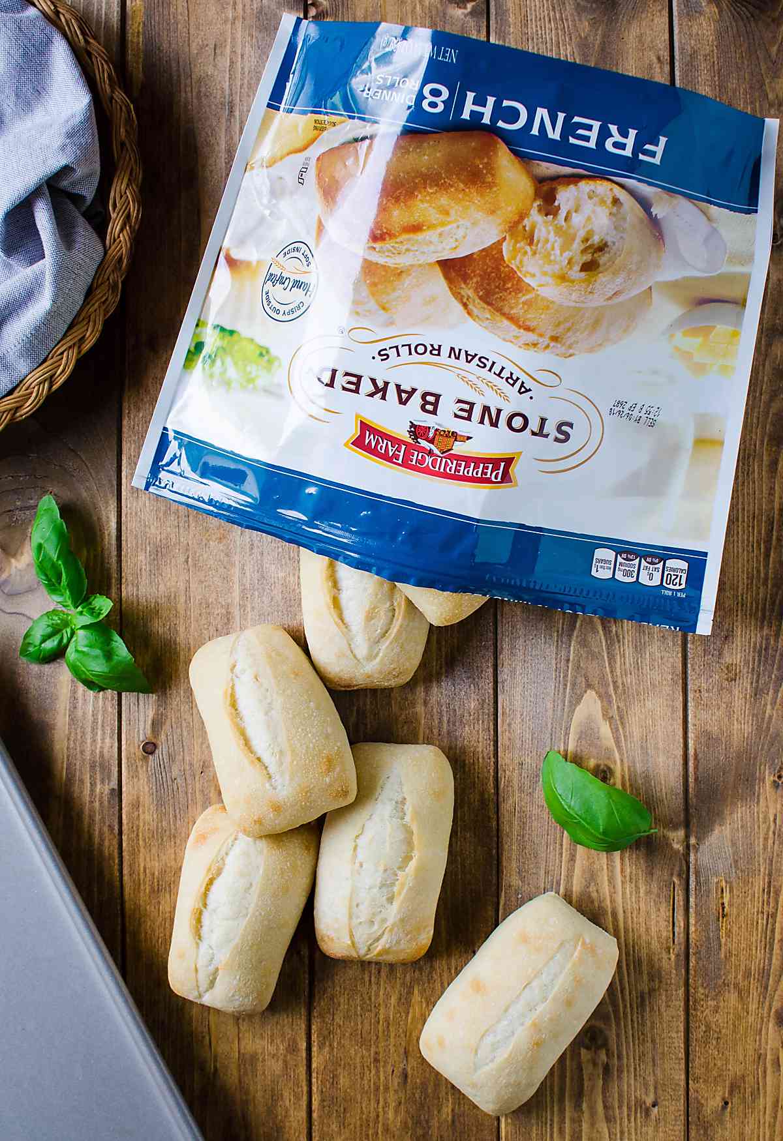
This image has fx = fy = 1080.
Query: How long is the basil sprig located at <74, 616> please? Round it. Don't use digits.
Result: Eight centimetres.
Query: How much distance separates the camera from the basil sprig located at <74, 616>? Round it. Don't use digits.
Result: Forty-seven centimetres.
Query: How far off is the bread roll with split top located at <385, 856> from whoever took this picture? Round it. Don't use digits.
Result: Forty-four centimetres.
Query: Do you know how wide the bread roll located at <519, 1004> is? Round it. Don't use digits.
Result: Five centimetres.
Query: Planning a pinch grasp: is the bread roll with split top located at <385, 856> narrower than the 2 centimetres finger gap? Return a boolean.
Result: False
Query: What's the end-to-end length of the bread roll located at <519, 1004>? Round it. Don't use digits.
Result: Nine centimetres.
Query: wondering how long the bread roll with split top located at <385, 856> is
Round it. Don't use digits.
Result: Nine centimetres.
